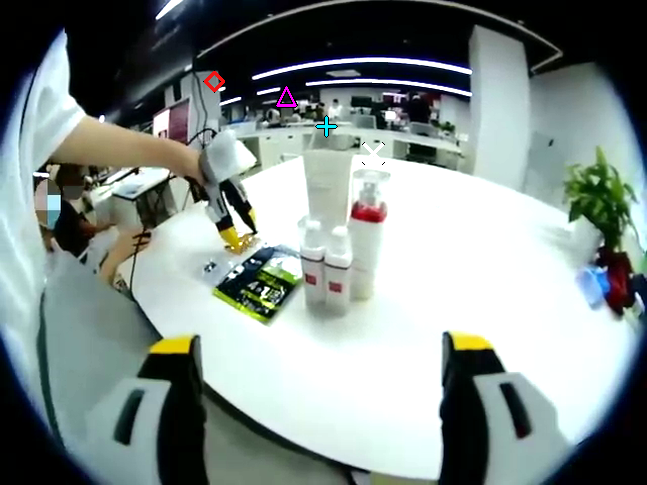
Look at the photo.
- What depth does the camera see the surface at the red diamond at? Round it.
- 3.4 m
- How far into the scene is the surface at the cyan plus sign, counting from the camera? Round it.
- 1.9 m
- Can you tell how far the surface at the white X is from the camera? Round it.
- 2.2 m
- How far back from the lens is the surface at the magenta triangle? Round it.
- 4.8 m
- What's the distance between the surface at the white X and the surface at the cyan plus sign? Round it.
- 0.6 m
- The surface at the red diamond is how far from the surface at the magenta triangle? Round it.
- 2.1 m
